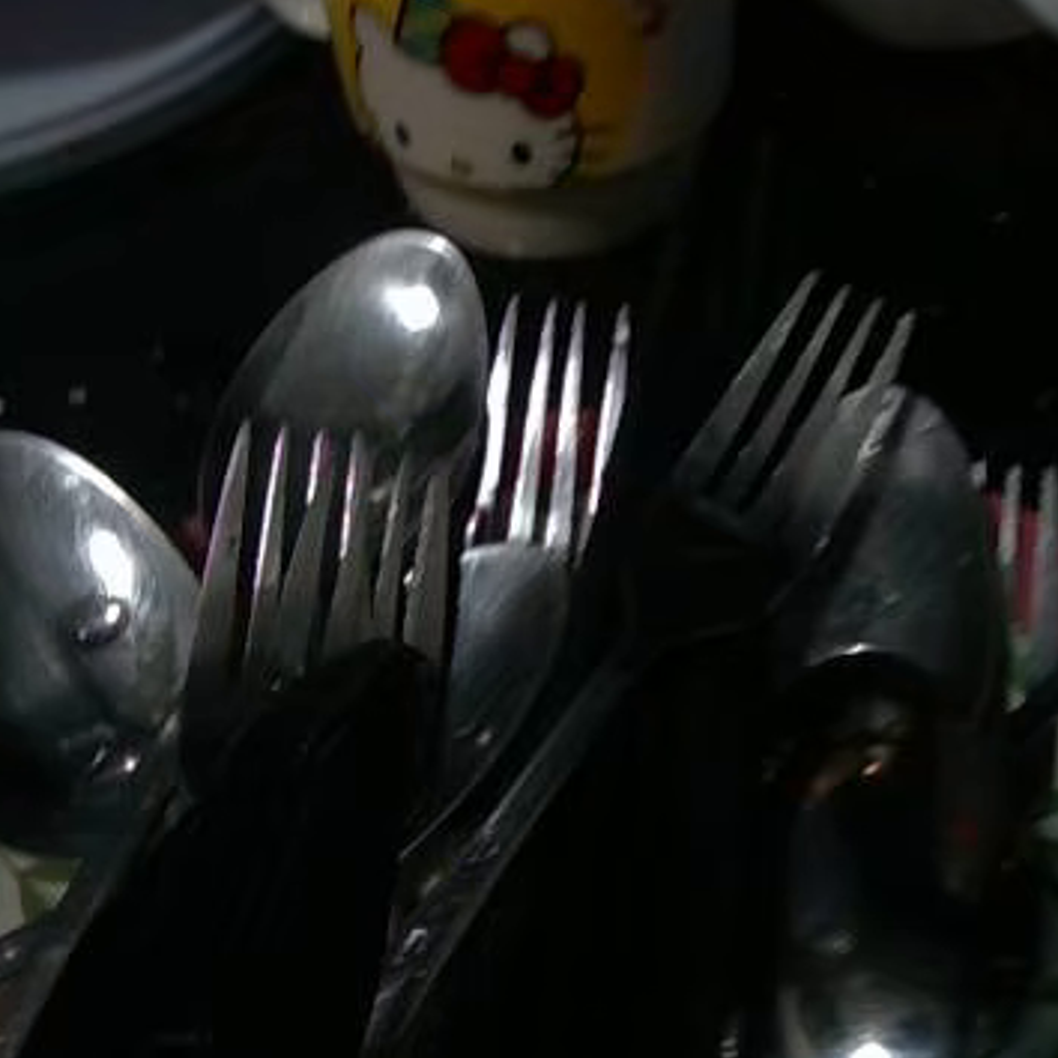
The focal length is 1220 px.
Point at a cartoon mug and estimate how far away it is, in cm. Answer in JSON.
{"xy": [518, 16], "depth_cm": 20.6}
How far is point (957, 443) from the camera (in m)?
0.186
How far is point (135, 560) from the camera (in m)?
0.174
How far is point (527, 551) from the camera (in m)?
0.177
